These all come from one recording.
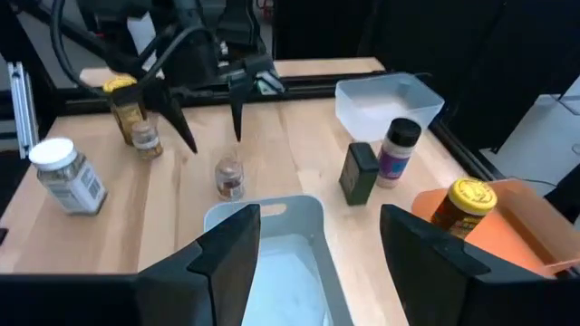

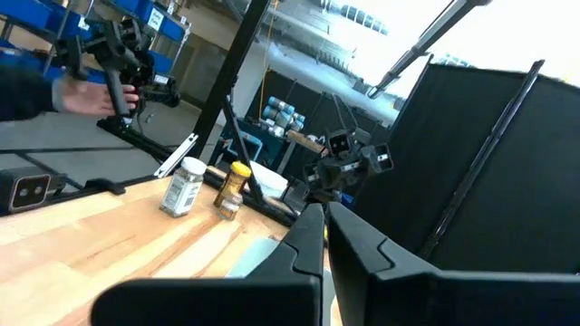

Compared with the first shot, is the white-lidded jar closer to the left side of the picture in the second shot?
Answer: no
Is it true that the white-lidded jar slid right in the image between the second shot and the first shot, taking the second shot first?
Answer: no
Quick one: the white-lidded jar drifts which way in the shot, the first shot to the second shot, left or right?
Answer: right
